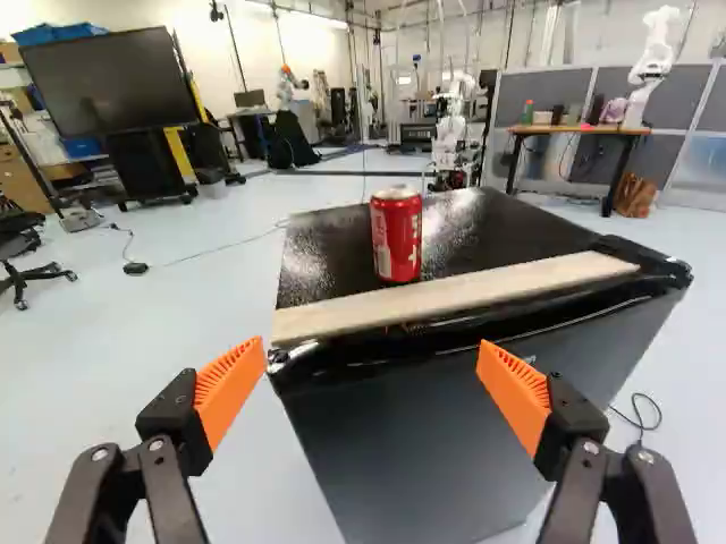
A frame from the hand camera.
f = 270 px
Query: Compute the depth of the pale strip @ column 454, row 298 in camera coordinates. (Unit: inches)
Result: approximately 11.8 inches
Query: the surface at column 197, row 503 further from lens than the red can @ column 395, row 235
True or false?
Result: true
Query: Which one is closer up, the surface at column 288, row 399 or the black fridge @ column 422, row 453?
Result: the surface at column 288, row 399
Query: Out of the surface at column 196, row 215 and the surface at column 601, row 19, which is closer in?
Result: the surface at column 196, row 215
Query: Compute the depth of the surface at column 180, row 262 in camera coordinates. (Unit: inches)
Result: approximately 85.6 inches
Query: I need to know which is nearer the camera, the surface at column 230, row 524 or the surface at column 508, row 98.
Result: the surface at column 230, row 524
